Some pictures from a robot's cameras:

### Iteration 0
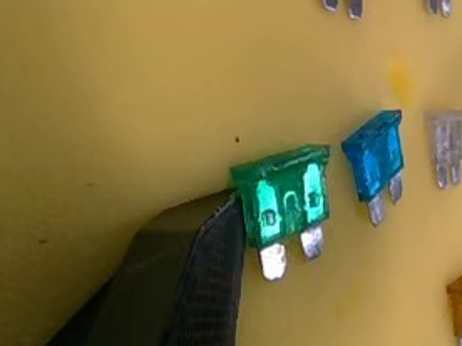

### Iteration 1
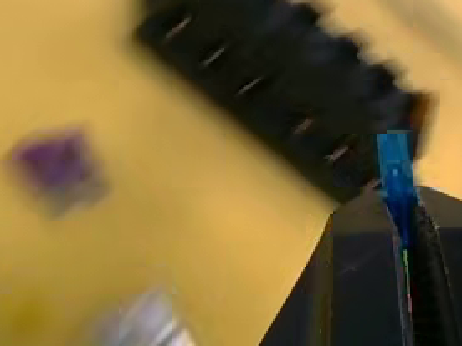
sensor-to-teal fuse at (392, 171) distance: 0.097 meters
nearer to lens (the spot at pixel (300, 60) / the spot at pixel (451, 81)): the spot at pixel (300, 60)
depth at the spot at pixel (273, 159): 0.198 meters
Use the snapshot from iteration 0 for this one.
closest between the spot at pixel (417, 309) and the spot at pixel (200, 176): the spot at pixel (200, 176)
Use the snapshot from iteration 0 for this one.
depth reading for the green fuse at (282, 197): 0.098 meters
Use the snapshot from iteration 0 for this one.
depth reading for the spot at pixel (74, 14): 0.078 meters
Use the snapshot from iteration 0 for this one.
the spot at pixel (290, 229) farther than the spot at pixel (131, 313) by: 0.034 meters
